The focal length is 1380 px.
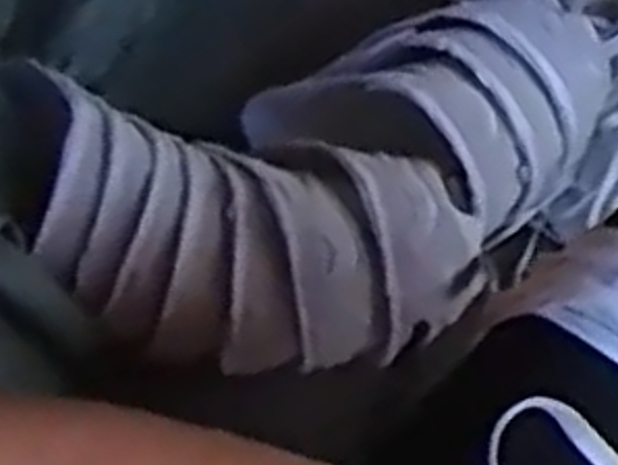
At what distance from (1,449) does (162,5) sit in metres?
1.008

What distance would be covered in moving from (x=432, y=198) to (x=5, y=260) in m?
0.304

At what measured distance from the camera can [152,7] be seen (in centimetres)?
137.0

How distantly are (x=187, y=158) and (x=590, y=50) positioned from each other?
0.340m

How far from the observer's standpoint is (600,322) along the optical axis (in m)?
0.522

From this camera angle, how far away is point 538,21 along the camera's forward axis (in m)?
1.090

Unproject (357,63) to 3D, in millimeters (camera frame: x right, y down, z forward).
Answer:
(38, -133, 1089)

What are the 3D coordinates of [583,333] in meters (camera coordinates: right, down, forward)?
(0.106, 0.039, 0.527)

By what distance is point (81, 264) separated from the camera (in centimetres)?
103.9

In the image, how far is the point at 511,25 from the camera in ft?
3.501

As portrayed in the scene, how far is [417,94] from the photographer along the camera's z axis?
1.039 meters

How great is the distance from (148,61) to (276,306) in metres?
0.410

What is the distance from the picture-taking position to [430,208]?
39.26 inches

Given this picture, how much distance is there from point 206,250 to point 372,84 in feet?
0.578

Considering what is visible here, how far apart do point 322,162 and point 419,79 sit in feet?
0.327

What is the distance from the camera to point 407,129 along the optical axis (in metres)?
1.051

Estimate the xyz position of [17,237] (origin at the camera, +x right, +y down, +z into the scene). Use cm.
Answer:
(-20.5, 0.3, 100.5)

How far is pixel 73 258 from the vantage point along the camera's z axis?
104.3 cm
